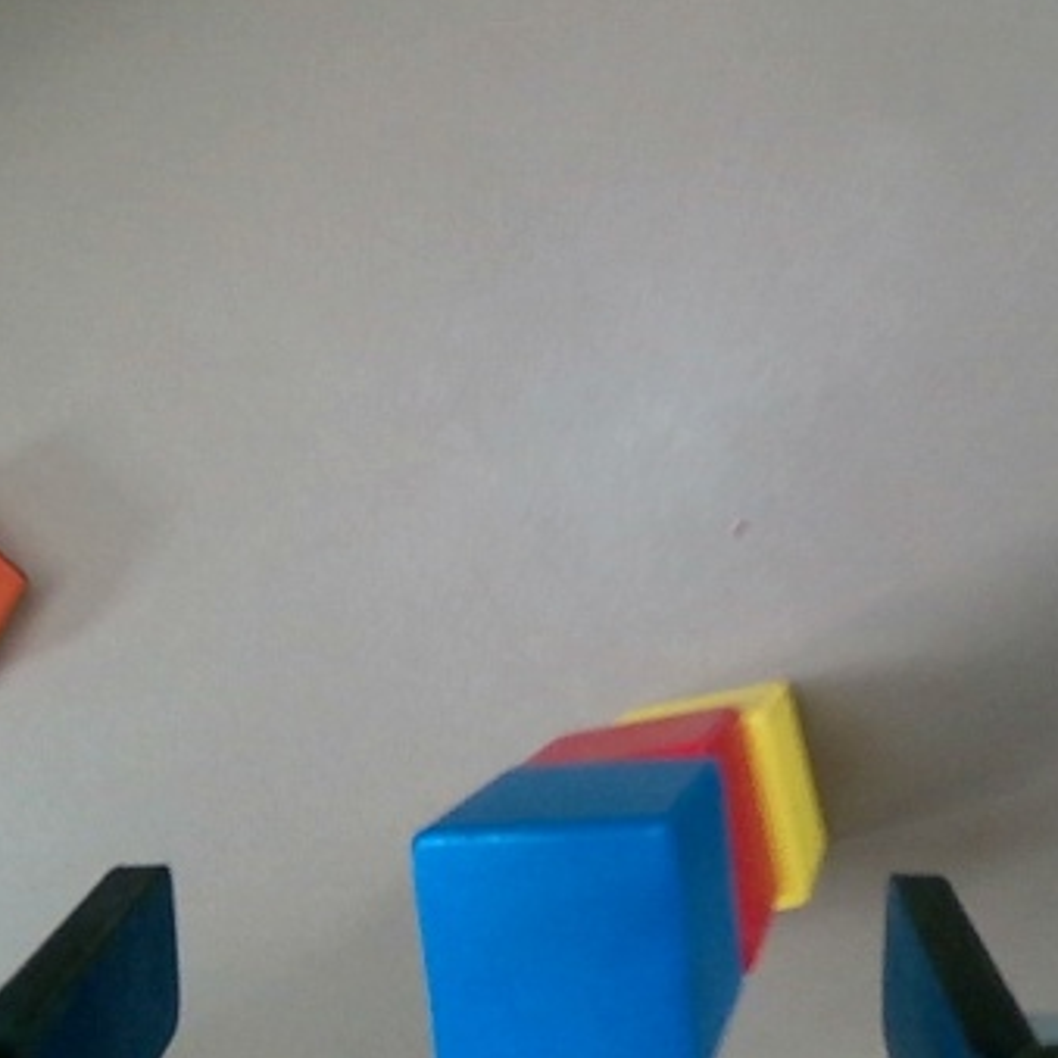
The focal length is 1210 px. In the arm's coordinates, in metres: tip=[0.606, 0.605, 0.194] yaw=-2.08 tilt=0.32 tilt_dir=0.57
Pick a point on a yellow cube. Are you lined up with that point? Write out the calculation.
Yellow cube: pixel (781, 775)
Going straight down, the gripper lands at: (622, 831)
Offset right in the image ~ 0.010 m
Offset up in the image ~ -0.013 m, after correcting for the viewing angle (in raw pixels, the point is above the landing spot)
Image right, in the arm's axes = (cos(yaw), sin(yaw)) = (cos(-2.08), sin(-2.08)) = (-0.487, -0.873)
Image up, in the arm's axes = (-sin(yaw), cos(yaw)) = (0.873, -0.487)
Move = offset right * image right + offset up * image up = 0.010 * (-0.487, -0.873) + (-0.013) * (0.873, -0.487) = (-0.016, -0.002) m
New position = tip + move = (0.606, 0.605) + (-0.016, -0.002) = (0.590, 0.603) m
Distance to move = sqrt((-0.016)**2 + (-0.002)**2) = 0.016 m
Lined up (within 0.02 m)? 0.016 < 0.02, so yes
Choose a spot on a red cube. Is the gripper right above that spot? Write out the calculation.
Red cube: pixel (691, 744)
Going straight down, the gripper lands at: (622, 831)
Offset right in the image ~ -0.003 m
Offset up in the image ~ 0.003 m
Image right, in the arm's axes = (cos(yaw), sin(yaw)) = (cos(-2.08), sin(-2.08)) = (-0.487, -0.873)
Image up, in the arm's axes = (-sin(yaw), cos(yaw)) = (0.873, -0.487)
Move = offset right * image right + offset up * image up = -0.003 * (-0.487, -0.873) + 0.003 * (0.873, -0.487) = (0.004, 0.001) m
New position = tip + move = (0.606, 0.605) + (0.004, 0.001) = (0.610, 0.606) m
Distance to move = sqrt(0.004**2 + 0.001**2) = 0.004 m
Lined up (within 0.02 m)? 0.004 < 0.02, so yes
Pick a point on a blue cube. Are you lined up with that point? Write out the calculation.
Blue cube: pixel (569, 925)
Going straight down, the gripper lands at: (622, 831)
Offset right in the image ~ -0.010 m
Offset up in the image ~ -0.016 m
Image right, in the arm's axes = (cos(yaw), sin(yaw)) = (cos(-2.08), sin(-2.08)) = (-0.487, -0.873)
Image up, in the arm's axes = (-sin(yaw), cos(yaw)) = (0.873, -0.487)
Move = offset right * image right + offset up * image up = -0.010 * (-0.487, -0.873) + (-0.016) * (0.873, -0.487) = (-0.009, 0.017) m
New position = tip + move = (0.606, 0.605) + (-0.009, 0.017) = (0.597, 0.622) m
Distance to move = sqrt((-0.009)**2 + 0.017**2) = 0.019 m
Lined up (within 0.02 m)? 0.019 < 0.02, so yes
